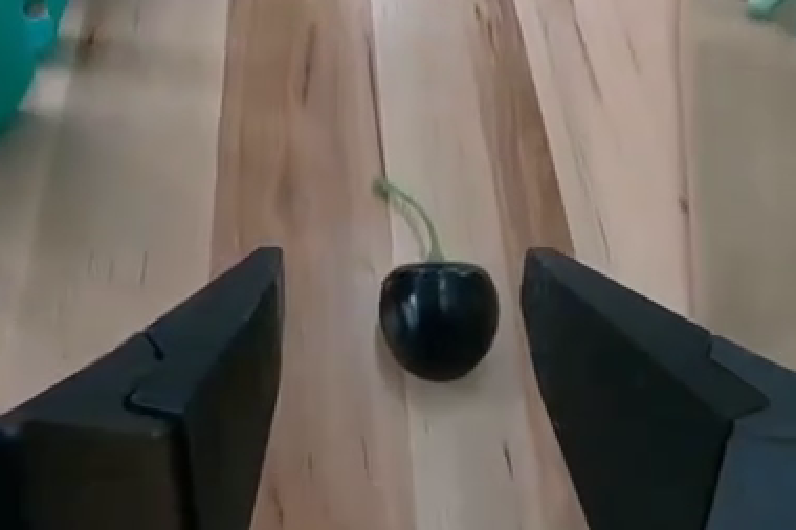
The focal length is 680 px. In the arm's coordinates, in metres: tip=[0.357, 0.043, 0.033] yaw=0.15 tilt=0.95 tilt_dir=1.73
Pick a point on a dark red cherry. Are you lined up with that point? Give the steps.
Dark red cherry: pixel (438, 319)
Spot straight below the gripper: (407, 356)
Gap right in the picture ≈ 0.007 m
Gap up in the picture ≈ 0.005 m
Picture right, in the arm's axes = (cos(yaw), sin(yaw)) = (cos(0.15), sin(0.15)) = (0.989, 0.149)
Picture up, in the arm's axes = (-sin(yaw), cos(yaw)) = (-0.149, 0.989)
Move = gap right · picture right + gap up · picture up = 0.007 · (0.989, 0.149) + 0.005 · (-0.149, 0.989) = (0.006, 0.006) m
Goal = tip + move = (0.357, 0.043) + (0.006, 0.006) = (0.363, 0.049) m
Distance to move = √(0.006² + 0.006²) = 0.008 m
Lined up (within 0.02 m)? 0.008 < 0.02, so yes
